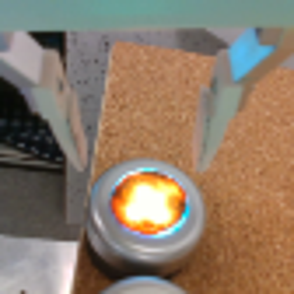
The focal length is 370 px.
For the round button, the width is 2.5 inches.
